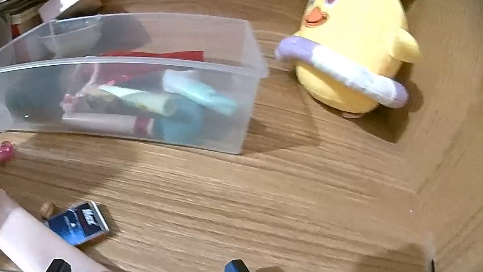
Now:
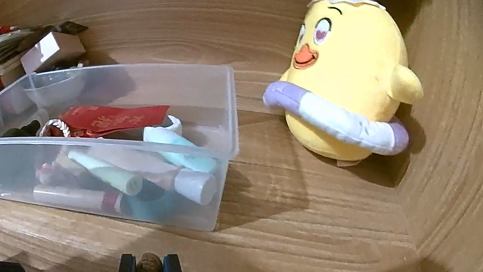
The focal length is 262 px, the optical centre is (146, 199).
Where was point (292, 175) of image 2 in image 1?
[304, 119]
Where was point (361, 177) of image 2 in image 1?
[365, 130]
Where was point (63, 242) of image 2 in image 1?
[94, 163]
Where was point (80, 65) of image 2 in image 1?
[99, 15]
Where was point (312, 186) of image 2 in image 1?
[322, 129]
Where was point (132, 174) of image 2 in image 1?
[167, 96]
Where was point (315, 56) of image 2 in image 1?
[325, 17]
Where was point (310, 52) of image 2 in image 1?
[321, 13]
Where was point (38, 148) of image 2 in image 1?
[78, 69]
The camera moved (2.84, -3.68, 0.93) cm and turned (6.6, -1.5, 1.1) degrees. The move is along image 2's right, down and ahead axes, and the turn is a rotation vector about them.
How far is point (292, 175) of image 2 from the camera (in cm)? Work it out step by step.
Match in image 1: (304, 119)
Lens distortion: too large to triangulate
Depth ≈ 22.0 cm
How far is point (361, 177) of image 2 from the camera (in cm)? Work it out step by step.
Match in image 1: (365, 130)
Lens distortion: too large to triangulate
Depth ≈ 20.6 cm
